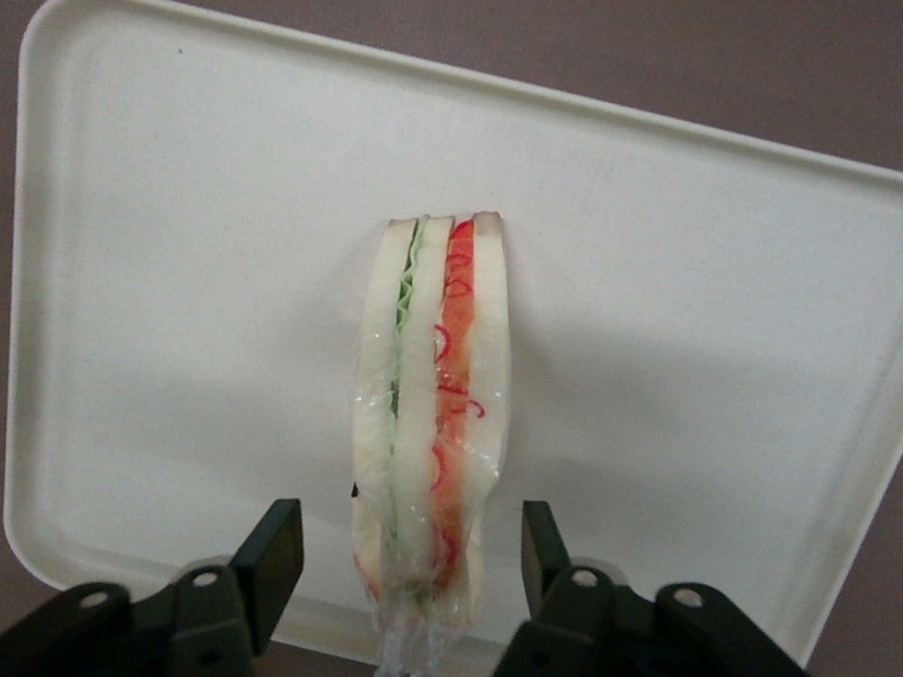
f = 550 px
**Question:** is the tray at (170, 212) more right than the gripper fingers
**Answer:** nope

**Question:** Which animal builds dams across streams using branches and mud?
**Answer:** The beaver

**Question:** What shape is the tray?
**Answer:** Rectangle with rounded corners

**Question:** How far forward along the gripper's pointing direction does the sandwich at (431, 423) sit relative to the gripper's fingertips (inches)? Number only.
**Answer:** 0.3

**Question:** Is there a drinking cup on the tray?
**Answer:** No, there is no cup on the tray.

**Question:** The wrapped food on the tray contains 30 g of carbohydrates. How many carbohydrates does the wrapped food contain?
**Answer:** 30 g

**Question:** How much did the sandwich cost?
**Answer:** Can't tell from the photo

